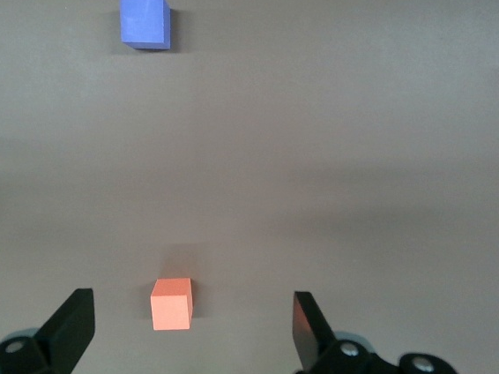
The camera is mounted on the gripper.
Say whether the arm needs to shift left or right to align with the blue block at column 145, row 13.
Left
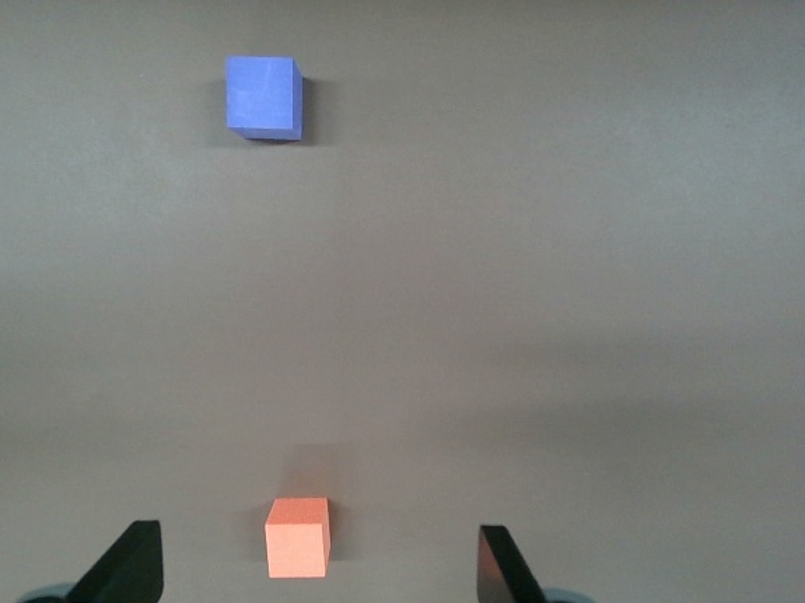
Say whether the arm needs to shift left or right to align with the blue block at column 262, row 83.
Left
